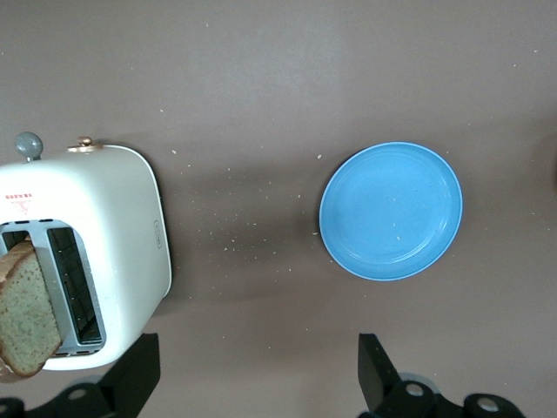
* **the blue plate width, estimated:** 20.1 centimeters.
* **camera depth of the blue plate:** 48.0 centimeters.
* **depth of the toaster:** 32.8 centimeters.
